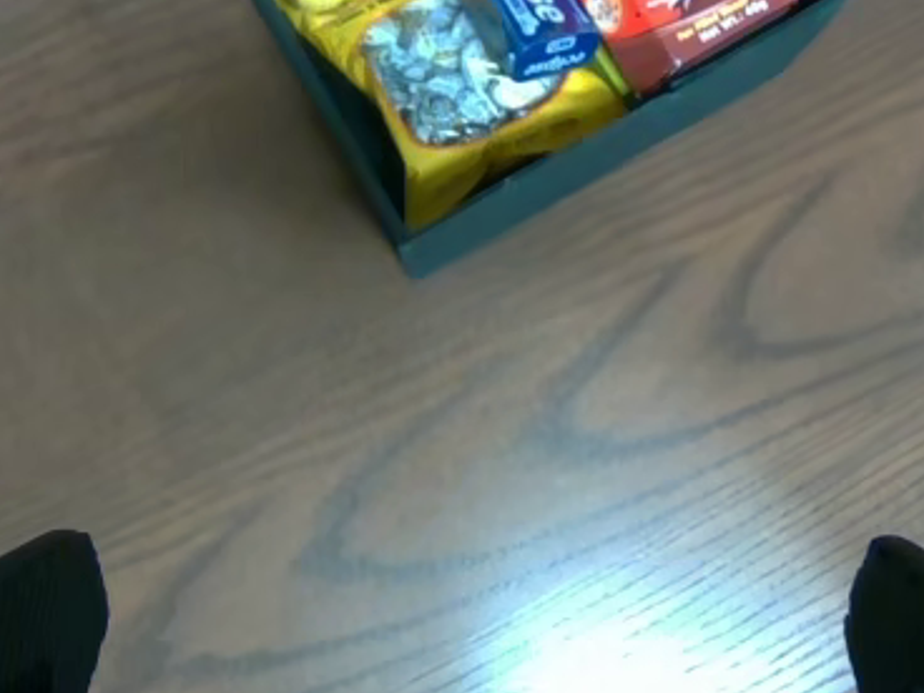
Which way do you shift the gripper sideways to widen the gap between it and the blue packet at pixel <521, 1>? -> Left.
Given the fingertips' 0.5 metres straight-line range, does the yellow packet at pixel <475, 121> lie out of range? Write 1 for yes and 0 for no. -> 0
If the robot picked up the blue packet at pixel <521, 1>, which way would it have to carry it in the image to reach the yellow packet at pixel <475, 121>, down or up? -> Down.
